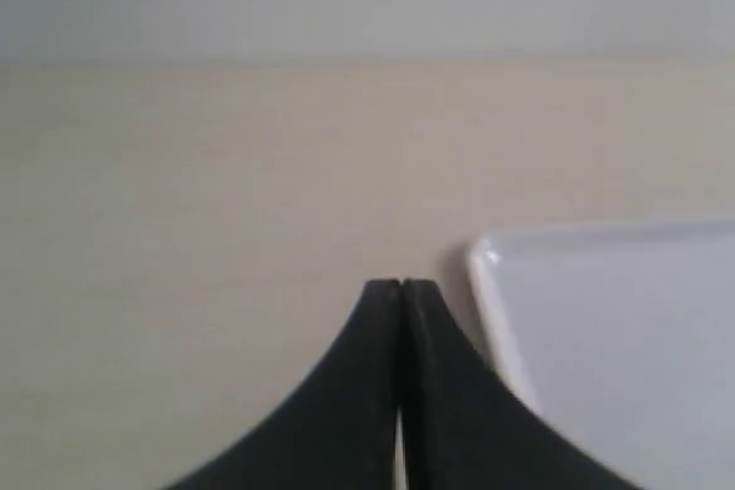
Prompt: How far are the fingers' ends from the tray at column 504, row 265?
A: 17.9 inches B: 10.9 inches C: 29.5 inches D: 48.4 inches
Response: B

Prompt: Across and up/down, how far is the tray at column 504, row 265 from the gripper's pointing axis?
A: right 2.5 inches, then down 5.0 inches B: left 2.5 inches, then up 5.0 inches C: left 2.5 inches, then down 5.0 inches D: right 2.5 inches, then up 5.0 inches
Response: A

